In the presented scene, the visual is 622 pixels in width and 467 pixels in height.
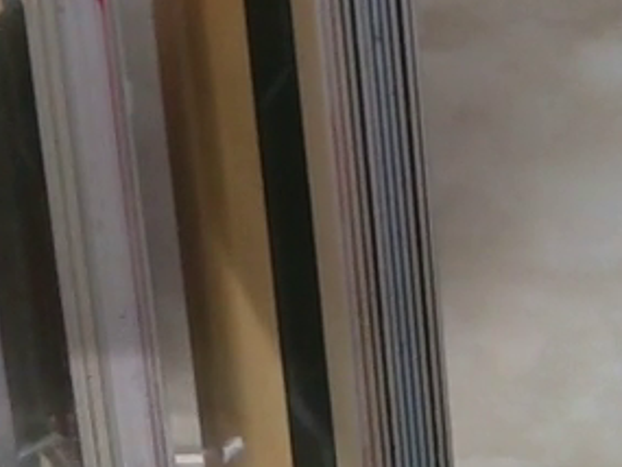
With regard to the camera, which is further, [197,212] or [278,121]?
[197,212]

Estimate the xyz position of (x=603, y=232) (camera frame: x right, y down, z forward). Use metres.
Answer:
(0.055, 0.000, 0.166)

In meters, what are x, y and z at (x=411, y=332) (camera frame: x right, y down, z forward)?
(0.012, 0.012, 0.104)

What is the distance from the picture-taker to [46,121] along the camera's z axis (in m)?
0.11

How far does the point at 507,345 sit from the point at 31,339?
92 mm

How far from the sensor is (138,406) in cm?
11.4

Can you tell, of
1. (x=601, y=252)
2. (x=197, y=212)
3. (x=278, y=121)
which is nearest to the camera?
(x=278, y=121)

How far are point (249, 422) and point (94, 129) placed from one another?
46 mm

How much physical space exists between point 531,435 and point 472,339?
0.02 meters

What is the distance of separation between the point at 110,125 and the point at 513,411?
10.4 centimetres

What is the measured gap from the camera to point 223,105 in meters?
0.11

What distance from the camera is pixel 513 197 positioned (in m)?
0.17

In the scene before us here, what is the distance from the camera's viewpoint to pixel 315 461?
0.359 ft

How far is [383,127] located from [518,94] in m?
0.07

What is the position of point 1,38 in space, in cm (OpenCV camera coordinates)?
(-4.3, -2.7, 11.5)

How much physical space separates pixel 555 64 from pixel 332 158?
82 millimetres

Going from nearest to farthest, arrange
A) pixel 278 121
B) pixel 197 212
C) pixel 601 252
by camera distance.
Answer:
pixel 278 121 < pixel 197 212 < pixel 601 252

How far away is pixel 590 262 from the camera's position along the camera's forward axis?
0.548ft

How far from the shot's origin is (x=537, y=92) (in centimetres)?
16.3

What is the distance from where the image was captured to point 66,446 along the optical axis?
0.391 feet

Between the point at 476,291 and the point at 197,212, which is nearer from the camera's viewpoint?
the point at 197,212

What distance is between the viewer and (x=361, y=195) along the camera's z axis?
0.10 metres

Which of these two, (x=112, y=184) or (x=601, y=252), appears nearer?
(x=112, y=184)
